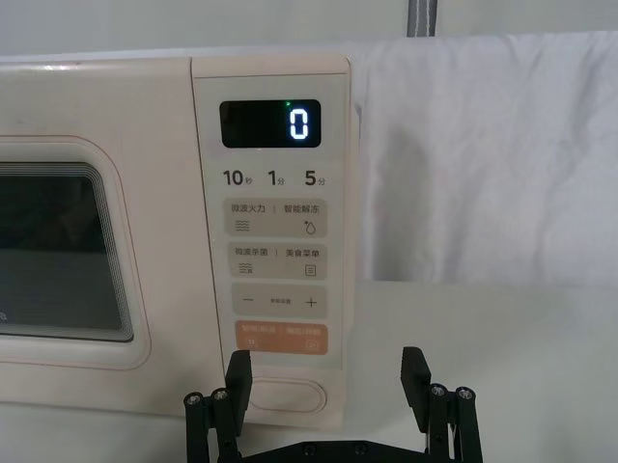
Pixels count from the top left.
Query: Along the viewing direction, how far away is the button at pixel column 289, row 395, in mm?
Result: Approx. 257 millimeters.
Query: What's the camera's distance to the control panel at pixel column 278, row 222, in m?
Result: Approx. 0.215 meters.
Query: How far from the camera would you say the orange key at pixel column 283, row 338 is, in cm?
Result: Approx. 24.1 centimeters.
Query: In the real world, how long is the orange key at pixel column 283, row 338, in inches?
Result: Approx. 2.3 inches.
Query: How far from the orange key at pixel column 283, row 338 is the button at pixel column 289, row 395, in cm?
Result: Approx. 4.7 centimeters.
